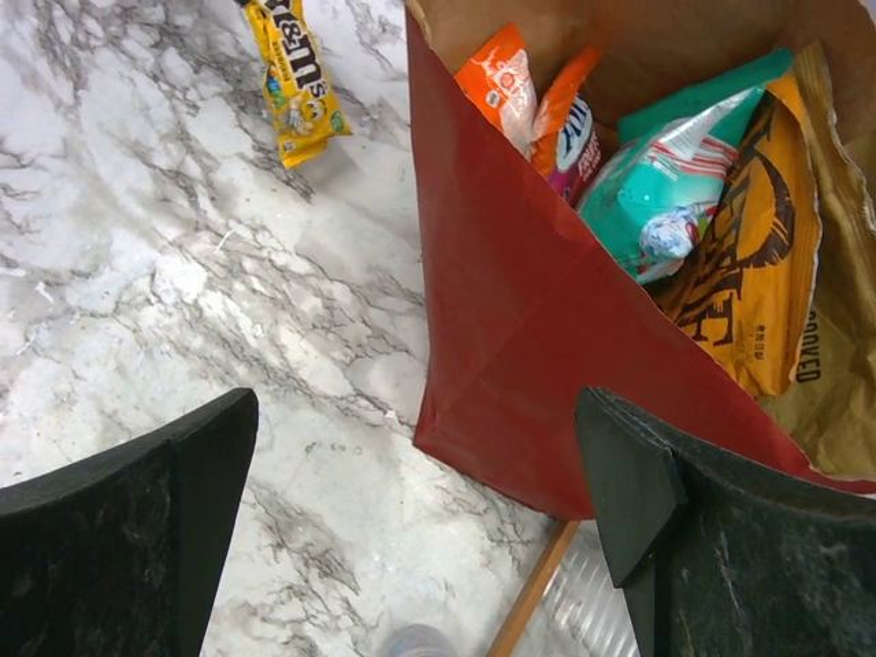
- How far to go forward till I'm level with the bag at (x=537, y=318)?
A) 147 millimetres
B) 78 millimetres
- B
- Where is the yellow candy packet at (x=299, y=96) left-right relative to the gripper fingers, and how far?
A) 89 millimetres to the left
B) 89 millimetres to the right
- A
- how far in front of the tool tip is the teal packet at (x=649, y=205), along the approach
A) 36 millimetres
B) 58 millimetres
C) 152 millimetres
D) 94 millimetres
- C
- Compute the depth of the yellow candy packet at (x=299, y=96) in camera coordinates.
A) 378 millimetres
B) 225 millimetres
- A
- Whether the bag at (x=537, y=318) is to the gripper's right.
A) No
B) Yes
- B
